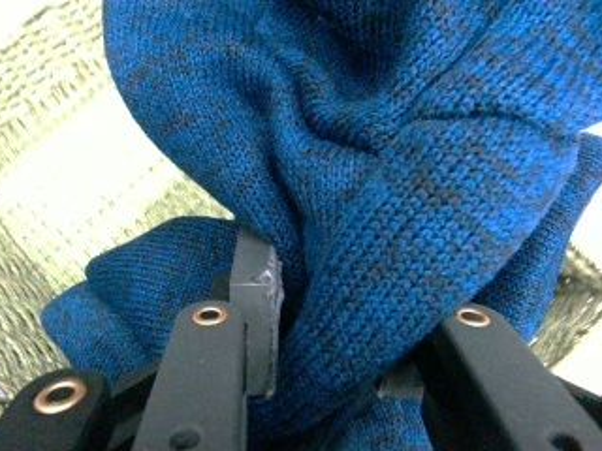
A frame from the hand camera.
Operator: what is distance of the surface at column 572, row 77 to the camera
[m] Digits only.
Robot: 0.073
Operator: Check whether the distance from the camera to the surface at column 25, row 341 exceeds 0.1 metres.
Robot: yes
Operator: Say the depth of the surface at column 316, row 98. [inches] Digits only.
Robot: 3.7
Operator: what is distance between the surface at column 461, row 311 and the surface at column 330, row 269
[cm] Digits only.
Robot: 2.5
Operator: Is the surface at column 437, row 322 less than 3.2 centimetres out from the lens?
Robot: no
